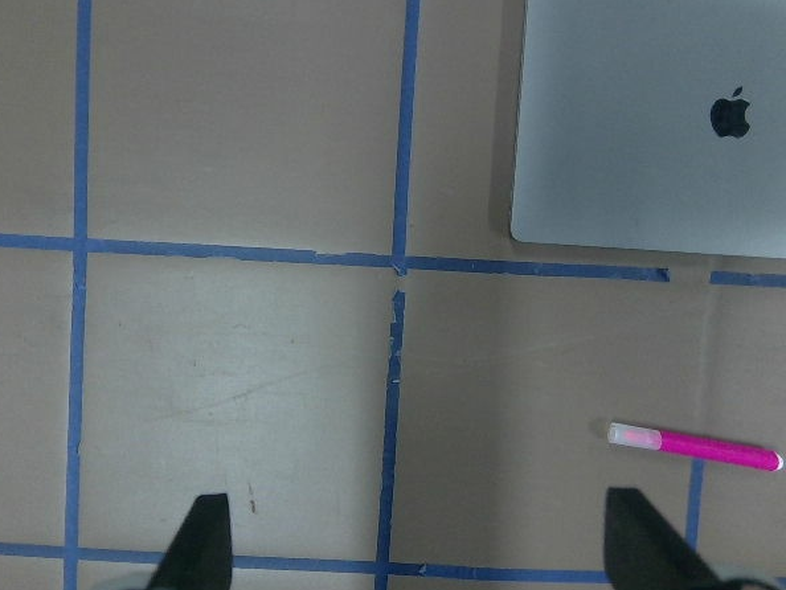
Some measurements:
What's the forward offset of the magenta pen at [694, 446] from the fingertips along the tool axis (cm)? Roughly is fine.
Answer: 29
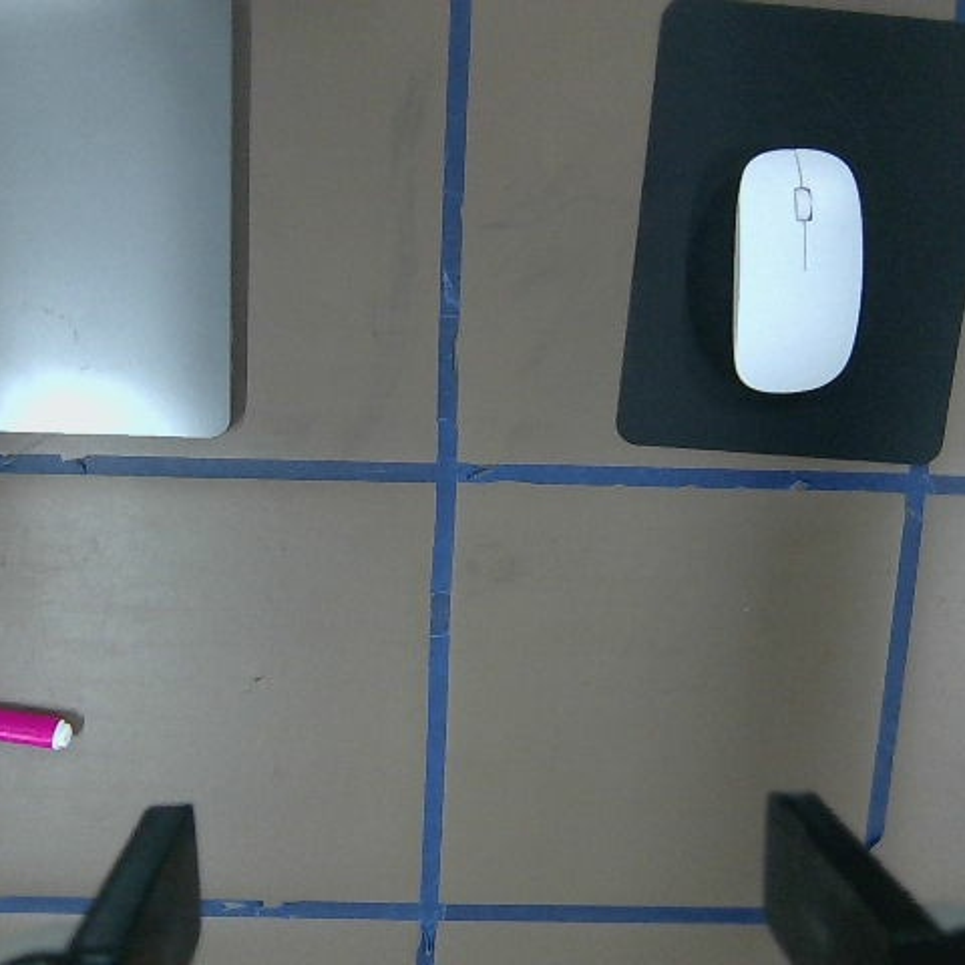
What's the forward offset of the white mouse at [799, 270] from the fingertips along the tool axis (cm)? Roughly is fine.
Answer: 28
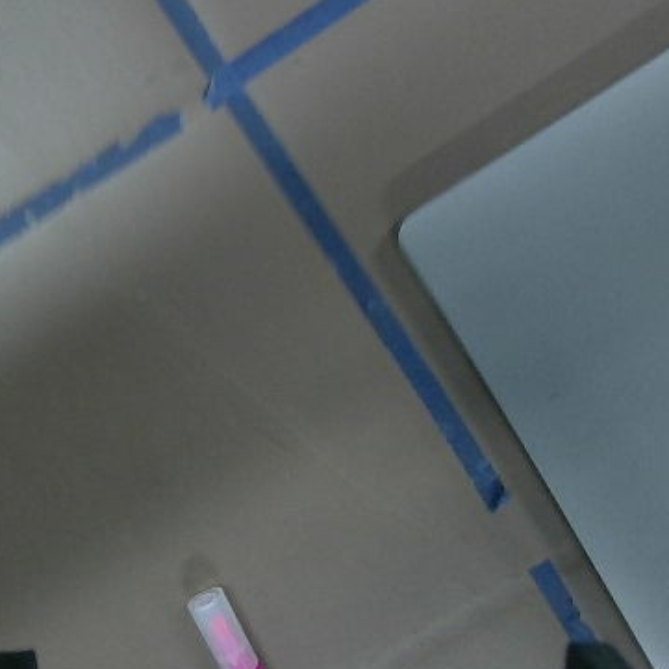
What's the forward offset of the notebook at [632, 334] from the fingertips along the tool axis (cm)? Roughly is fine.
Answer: 17
